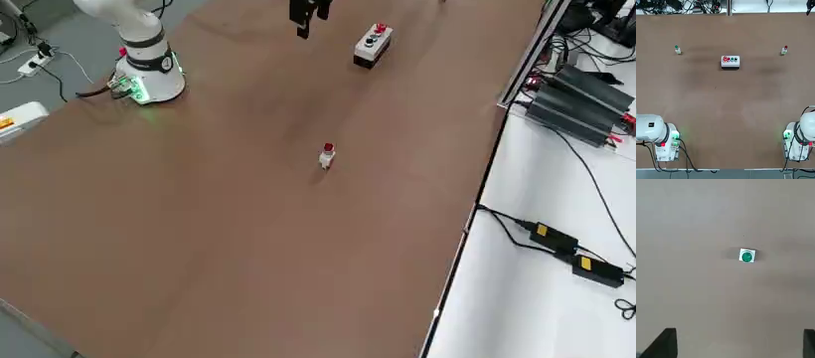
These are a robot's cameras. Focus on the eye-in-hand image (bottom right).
<question>Is the green switch at x=747, y=255 inside 200 millimeters of the manipulator's finger tips? (yes/no)</question>
<answer>No</answer>
